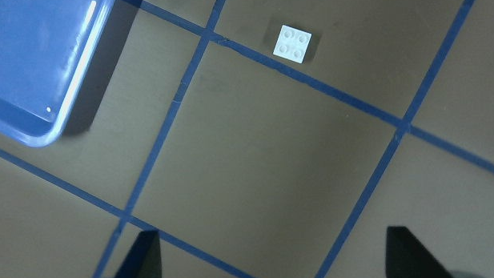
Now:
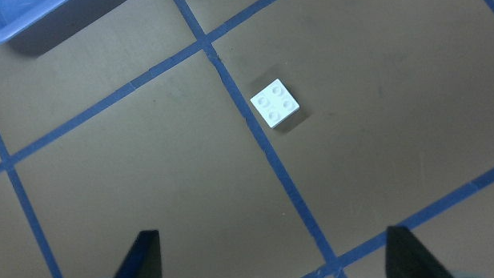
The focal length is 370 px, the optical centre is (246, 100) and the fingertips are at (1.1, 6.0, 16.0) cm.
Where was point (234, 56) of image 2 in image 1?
[237, 29]
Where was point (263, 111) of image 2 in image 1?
[289, 55]
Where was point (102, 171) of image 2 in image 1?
[200, 173]
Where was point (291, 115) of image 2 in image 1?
[309, 45]
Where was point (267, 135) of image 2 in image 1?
[300, 71]
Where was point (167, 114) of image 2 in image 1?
[219, 103]
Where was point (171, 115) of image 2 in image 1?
[223, 102]
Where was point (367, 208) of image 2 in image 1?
[402, 72]
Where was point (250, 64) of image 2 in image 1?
[253, 28]
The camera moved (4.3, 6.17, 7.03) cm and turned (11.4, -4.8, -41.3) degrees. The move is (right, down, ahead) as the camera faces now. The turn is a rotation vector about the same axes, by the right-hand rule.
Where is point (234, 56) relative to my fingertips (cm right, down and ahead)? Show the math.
Same point in image 1: (237, 29)
Lens distortion: small
With the camera's turn undone = (237, 29) rotated by (-11.4, 4.8, 41.3) degrees = (289, 119)
Parallax in y = 119 - 56 = 63 px
Pixels from centre = 119 - 100 = 19 px
Depth = (focal length * move down - pixels from centre * move ahead) / parallax = (370 * 6.17 - 19 * 7.03) / 63 = (2282.9 - 133.57) / 63 = 2149.33 / 63 = 34.1 cm
Right of the camera = (x - centre x) * depth / focal length = (234 - 246) * 34.1 / 370 = -1.1 cm
Down from the camera = (y - centre y) * depth / focal length = (56 - 100) * 34.1 / 370 = -4.1 cm
From the fingertips = (right, down, depth) - fingertips = (-1.1, -4.1, 34.1) - (1.1, 6.0, 16.0) = (-2.2, -10.1, 18.1) cm
Would closing now pinch that exact spot? no
